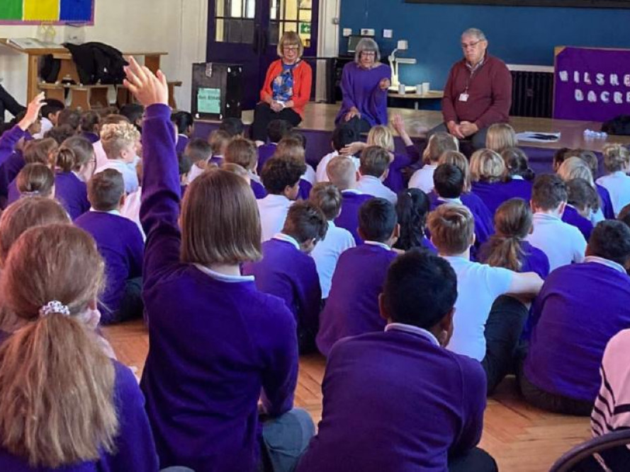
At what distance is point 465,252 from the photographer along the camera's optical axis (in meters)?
3.84

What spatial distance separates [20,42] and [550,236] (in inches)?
311

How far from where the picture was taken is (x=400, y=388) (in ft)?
7.37

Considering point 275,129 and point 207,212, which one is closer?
point 207,212

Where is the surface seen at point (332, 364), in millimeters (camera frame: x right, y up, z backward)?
(40, -289, -2381)

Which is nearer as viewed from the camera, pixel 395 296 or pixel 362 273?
pixel 395 296

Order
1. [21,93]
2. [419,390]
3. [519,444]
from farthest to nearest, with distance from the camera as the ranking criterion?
[21,93]
[519,444]
[419,390]

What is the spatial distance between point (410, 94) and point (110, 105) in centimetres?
329

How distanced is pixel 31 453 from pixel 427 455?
92 centimetres

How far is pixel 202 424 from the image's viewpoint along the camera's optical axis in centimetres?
255

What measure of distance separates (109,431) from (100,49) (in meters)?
9.59

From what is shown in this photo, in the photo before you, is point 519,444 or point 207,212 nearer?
point 207,212

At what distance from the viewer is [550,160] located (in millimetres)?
7833

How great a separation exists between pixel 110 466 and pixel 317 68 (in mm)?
10834

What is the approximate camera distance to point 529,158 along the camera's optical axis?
7910mm

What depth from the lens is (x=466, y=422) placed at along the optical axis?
239cm

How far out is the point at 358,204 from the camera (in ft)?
17.0

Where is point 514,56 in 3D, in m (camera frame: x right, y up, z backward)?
(2.22, 1.99, -11.82)

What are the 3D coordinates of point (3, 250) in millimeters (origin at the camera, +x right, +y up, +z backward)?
(-679, -31, -2309)

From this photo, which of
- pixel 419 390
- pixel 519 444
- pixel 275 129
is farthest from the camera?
pixel 275 129

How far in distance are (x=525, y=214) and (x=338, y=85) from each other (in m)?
8.24

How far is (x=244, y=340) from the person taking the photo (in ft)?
8.20

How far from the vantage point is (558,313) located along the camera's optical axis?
149 inches
